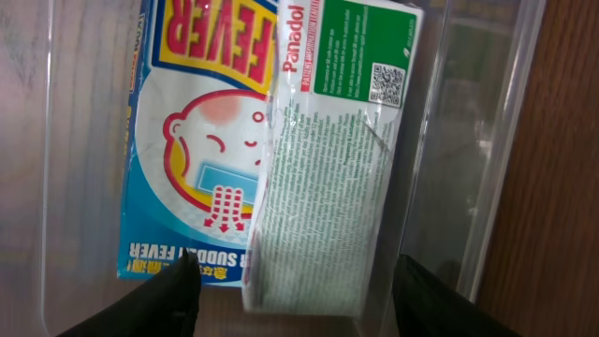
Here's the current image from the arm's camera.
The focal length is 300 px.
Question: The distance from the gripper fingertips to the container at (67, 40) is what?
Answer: Estimated at 16 cm.

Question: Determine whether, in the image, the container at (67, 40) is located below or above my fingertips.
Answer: The container at (67, 40) appears above the fingertips in the image.

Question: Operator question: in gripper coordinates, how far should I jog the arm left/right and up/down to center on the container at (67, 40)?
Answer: Go 12 cm left and 7 cm up.

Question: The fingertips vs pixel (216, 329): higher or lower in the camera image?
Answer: The fingertips are higher in the camera image.

